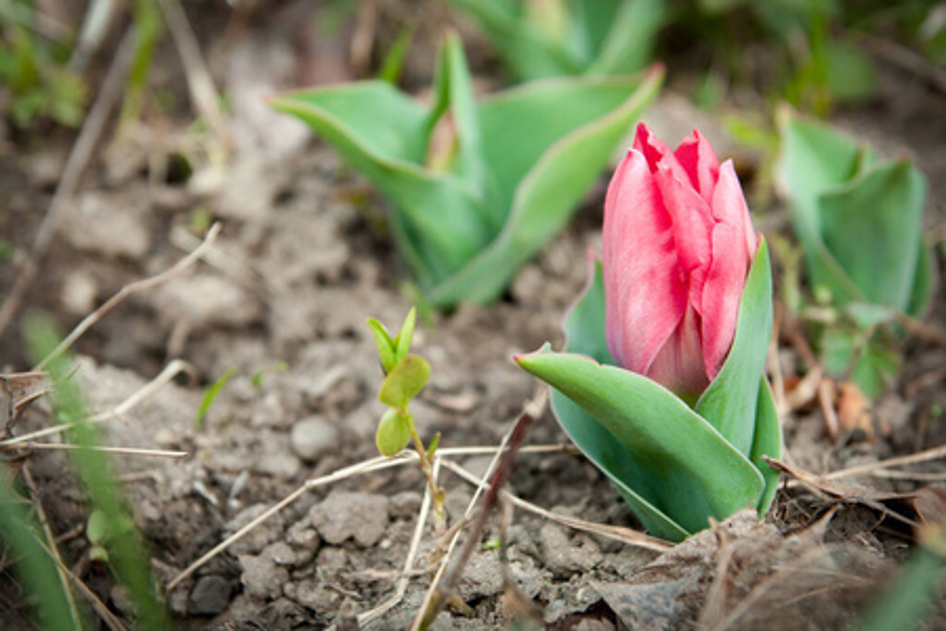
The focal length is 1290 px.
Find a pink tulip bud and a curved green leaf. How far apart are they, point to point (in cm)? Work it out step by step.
Pink tulip bud: at (675, 261), depth ~ 23.9 cm
Curved green leaf: at (650, 440), depth ~ 24.9 cm
Gap across the image ~ 3.4 cm
Depth gap = 24.9 - 23.9 = 1.0 cm
Distance = sqrt(gap across the image**2 + depth gap**2) = sqrt(3.4**2 + 1.0**2) = 3.5 cm
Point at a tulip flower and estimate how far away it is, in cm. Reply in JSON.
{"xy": [671, 345], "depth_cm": 24.8}
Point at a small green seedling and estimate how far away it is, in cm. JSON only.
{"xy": [400, 400], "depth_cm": 25.5}
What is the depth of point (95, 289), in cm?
37.2
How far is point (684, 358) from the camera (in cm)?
24.8
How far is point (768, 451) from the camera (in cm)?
26.3
